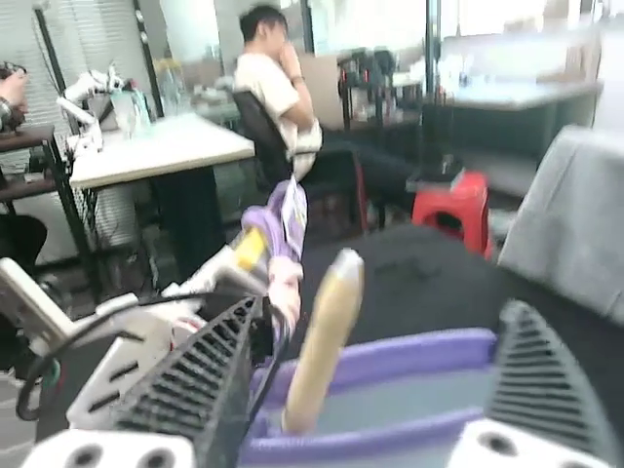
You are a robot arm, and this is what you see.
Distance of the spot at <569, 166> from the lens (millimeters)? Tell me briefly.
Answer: About 509 millimetres from the camera.
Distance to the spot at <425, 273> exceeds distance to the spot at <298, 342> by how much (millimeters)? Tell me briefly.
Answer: 103 millimetres, approximately.
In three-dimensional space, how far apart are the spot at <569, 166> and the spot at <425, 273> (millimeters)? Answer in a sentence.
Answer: They're about 214 millimetres apart.
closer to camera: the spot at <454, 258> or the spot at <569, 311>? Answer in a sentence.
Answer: It's the spot at <569, 311>.
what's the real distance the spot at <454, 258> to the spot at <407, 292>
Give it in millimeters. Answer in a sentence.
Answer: I get 111 millimetres.
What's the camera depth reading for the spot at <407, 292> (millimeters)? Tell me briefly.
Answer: 566 millimetres from the camera.
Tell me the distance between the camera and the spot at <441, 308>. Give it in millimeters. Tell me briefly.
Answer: Somewhere near 529 millimetres.
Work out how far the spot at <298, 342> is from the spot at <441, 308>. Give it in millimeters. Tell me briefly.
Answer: Looks like 176 millimetres.
